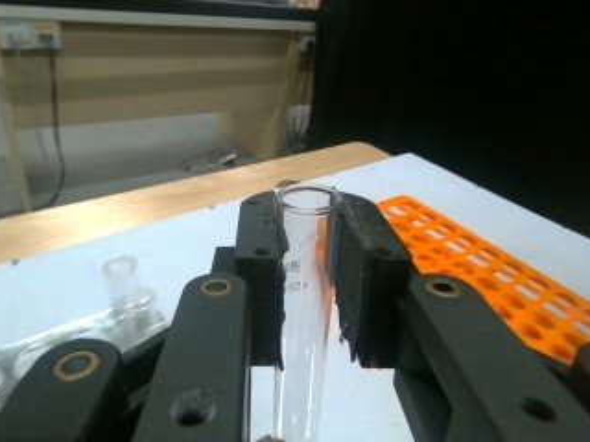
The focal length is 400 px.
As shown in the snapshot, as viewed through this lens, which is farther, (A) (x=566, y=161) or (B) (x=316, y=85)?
(B) (x=316, y=85)

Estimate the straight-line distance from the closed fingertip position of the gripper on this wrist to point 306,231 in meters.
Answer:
0.016

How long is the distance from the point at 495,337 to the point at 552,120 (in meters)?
1.226

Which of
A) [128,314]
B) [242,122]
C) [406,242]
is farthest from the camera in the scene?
[242,122]

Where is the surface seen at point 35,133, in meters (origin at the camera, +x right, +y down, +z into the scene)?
(-0.952, -0.323, 1.391)

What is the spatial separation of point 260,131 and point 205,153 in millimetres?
320

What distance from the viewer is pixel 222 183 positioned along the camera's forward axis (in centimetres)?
54.2

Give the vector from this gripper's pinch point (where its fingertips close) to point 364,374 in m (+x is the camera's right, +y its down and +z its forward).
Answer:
(0.050, 0.112, 0.188)

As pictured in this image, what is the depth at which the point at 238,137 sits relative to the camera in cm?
224.4

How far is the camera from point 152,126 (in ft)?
7.529

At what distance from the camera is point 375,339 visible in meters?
0.084

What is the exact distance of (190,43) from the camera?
4.920 feet

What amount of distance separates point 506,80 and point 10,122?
1.534 metres

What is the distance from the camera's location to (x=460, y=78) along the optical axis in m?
1.241

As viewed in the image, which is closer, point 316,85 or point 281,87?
point 316,85

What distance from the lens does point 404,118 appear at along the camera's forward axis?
4.667 feet

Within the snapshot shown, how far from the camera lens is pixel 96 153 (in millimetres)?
1904

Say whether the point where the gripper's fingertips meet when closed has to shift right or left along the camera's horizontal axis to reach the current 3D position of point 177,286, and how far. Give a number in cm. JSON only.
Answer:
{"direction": "left", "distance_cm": 10.2}

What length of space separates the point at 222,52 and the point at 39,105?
2.347 feet

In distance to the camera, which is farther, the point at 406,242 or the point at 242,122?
the point at 242,122

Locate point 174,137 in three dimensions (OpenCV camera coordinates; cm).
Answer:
(-68.4, -47.4, 221.1)

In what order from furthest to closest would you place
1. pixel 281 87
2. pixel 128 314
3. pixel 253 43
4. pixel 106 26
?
pixel 281 87
pixel 253 43
pixel 106 26
pixel 128 314

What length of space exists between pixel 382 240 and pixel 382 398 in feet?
0.778

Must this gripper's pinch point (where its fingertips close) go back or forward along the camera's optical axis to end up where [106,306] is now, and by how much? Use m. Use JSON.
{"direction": "forward", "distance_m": 0.190}

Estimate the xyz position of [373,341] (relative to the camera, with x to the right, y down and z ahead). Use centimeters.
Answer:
(1.6, 2.5, 8.5)

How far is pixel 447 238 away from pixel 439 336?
13.66 inches

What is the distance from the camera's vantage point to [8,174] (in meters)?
1.642
